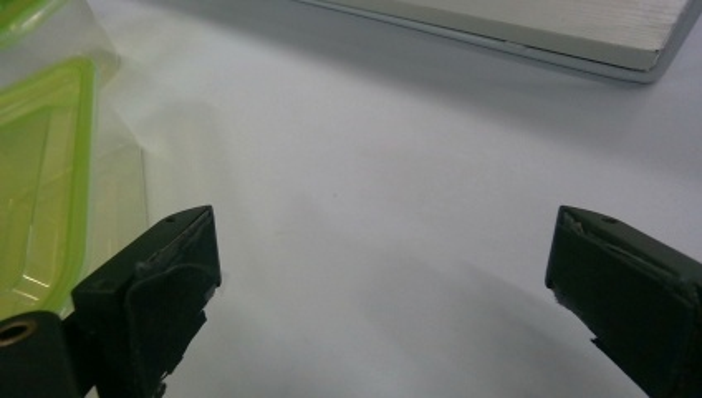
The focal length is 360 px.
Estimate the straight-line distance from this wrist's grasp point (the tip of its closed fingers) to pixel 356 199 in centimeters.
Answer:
4.4

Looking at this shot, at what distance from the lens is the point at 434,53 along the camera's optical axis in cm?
19.3

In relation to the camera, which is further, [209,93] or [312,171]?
[209,93]

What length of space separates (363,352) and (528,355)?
0.052 meters

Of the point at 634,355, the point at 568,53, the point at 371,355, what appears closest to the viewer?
the point at 634,355

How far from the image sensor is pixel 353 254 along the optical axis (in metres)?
0.142

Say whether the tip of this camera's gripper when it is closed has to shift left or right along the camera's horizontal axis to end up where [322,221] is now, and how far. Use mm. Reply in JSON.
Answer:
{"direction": "left", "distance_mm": 21}

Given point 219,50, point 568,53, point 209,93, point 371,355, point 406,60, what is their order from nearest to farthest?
point 371,355 → point 568,53 → point 406,60 → point 209,93 → point 219,50

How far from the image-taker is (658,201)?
12.5 centimetres

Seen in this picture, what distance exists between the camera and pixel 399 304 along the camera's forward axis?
12.7cm

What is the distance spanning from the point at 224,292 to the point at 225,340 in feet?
0.064

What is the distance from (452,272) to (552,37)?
0.116m

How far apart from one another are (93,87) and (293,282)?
0.127 metres

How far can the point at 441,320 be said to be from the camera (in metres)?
0.121

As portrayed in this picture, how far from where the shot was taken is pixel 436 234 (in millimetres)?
138

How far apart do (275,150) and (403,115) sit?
0.066 meters

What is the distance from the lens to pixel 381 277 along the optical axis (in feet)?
0.439

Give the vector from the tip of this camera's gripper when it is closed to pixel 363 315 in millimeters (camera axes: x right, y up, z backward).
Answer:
(-4, -35, -15)

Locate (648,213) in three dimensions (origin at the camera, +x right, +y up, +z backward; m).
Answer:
(0.103, -0.005, -0.124)

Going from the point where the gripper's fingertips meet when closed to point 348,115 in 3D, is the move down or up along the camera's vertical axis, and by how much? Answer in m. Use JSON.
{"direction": "up", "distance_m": 0.049}

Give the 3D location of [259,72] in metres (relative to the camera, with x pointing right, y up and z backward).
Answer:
(-0.056, 0.078, -0.222)

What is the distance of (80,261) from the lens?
0.305ft

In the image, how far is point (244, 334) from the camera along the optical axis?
13.5 centimetres

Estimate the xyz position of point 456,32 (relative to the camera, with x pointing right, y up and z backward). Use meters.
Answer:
(0.056, 0.088, -0.189)

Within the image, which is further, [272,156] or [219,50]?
[219,50]

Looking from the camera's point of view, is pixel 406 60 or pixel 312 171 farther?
pixel 406 60

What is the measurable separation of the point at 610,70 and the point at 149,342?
0.192 meters
